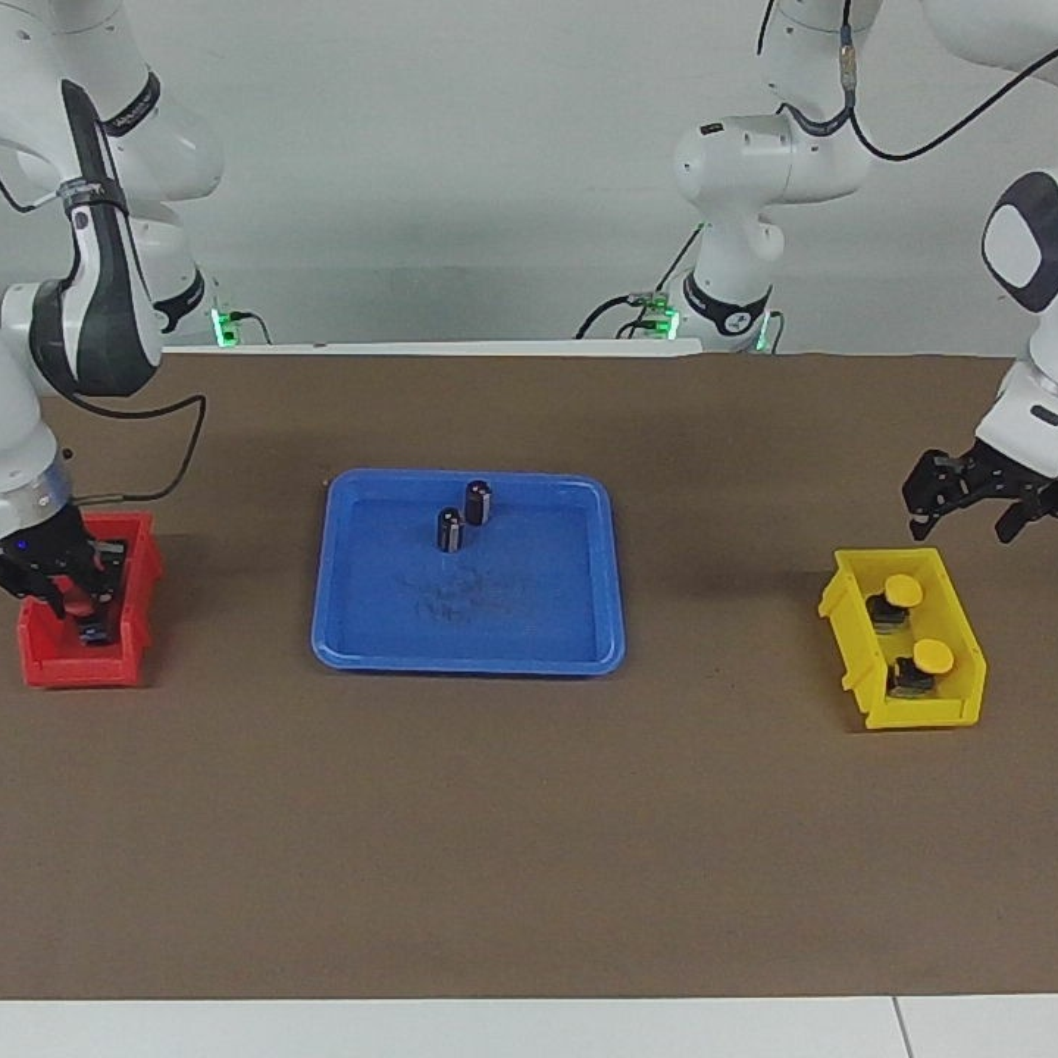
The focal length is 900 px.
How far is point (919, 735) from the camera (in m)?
0.92
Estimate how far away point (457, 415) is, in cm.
117.7
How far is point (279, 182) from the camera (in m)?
1.73
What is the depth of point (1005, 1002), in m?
0.79
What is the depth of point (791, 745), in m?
0.92
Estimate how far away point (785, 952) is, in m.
0.80
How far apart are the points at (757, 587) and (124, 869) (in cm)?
72.9
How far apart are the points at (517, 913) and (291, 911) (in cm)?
20.7
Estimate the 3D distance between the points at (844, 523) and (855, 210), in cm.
105.0
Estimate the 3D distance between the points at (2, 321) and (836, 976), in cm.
89.9
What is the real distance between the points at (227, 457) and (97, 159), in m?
0.45
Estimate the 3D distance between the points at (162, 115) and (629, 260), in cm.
111.5
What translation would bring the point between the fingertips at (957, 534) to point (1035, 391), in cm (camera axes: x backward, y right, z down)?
17.7, -4.3, -10.7
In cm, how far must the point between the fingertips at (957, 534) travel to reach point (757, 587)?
23.0
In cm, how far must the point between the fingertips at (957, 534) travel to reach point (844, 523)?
23.4
